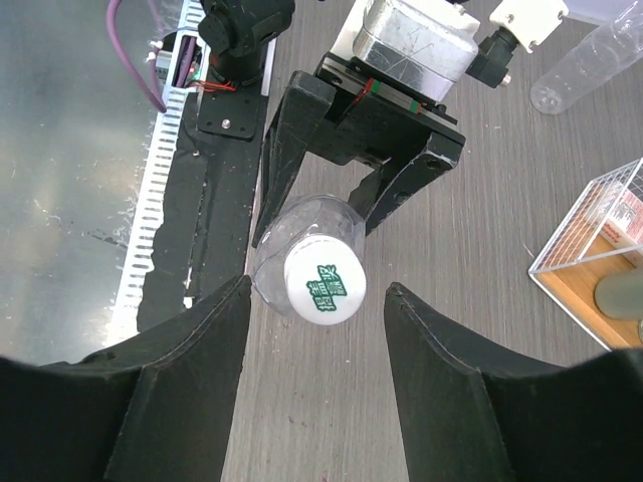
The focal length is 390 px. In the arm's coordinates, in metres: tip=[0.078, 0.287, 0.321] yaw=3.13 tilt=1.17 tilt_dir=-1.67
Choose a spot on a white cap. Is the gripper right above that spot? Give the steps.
White cap: pixel (325, 276)
Where the gripper would land: (315, 287)
Offset right in the picture ~ 0.001 m
Offset up in the picture ~ 0.002 m
Picture right, in the arm's axes = (cos(yaw), sin(yaw)) = (cos(3.13), sin(3.13)) = (-1.000, 0.012)
Picture up, in the arm's axes = (-sin(yaw), cos(yaw)) = (-0.012, -1.000)
Move = offset right * picture right + offset up * picture up = 0.001 * (-1.000, 0.012) + 0.002 * (-0.012, -1.000) = (-0.001, -0.002) m
Target = tip + move = (0.078, 0.287) + (-0.001, -0.002) = (0.077, 0.285) m
Length of the move = sqrt((-0.001)**2 + (-0.002)**2) = 0.002 m
Lined up (within 0.02 m)? 0.002 < 0.02, so yes
